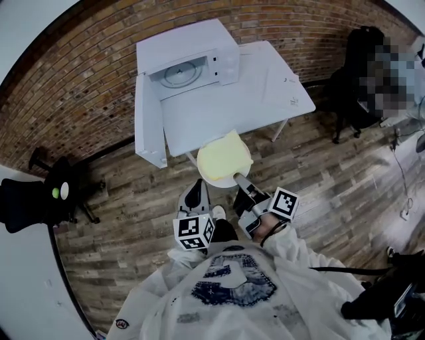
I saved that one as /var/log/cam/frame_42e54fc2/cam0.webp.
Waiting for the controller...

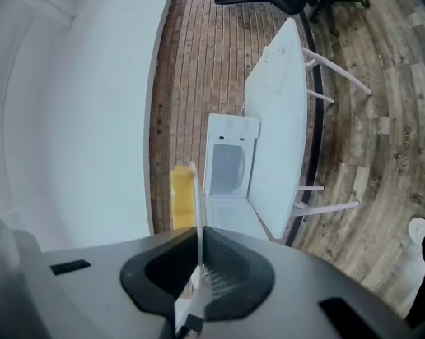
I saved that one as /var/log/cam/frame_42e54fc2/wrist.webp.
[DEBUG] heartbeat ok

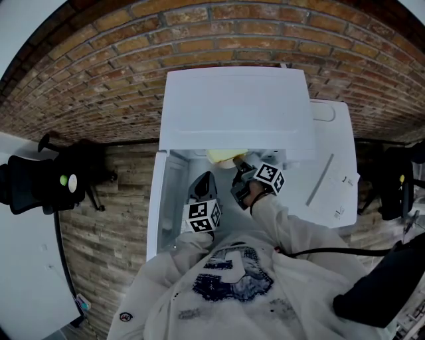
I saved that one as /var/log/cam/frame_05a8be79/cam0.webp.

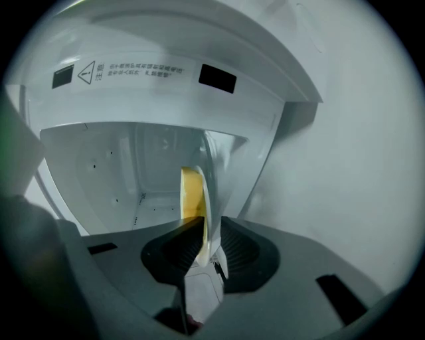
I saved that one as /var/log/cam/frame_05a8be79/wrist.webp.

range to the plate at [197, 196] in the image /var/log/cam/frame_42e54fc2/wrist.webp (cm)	11
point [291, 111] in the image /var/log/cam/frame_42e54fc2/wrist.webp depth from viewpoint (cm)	34
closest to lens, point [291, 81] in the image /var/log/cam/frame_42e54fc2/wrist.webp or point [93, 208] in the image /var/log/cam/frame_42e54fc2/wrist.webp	point [291, 81] in the image /var/log/cam/frame_42e54fc2/wrist.webp
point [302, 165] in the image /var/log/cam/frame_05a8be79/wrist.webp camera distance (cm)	7
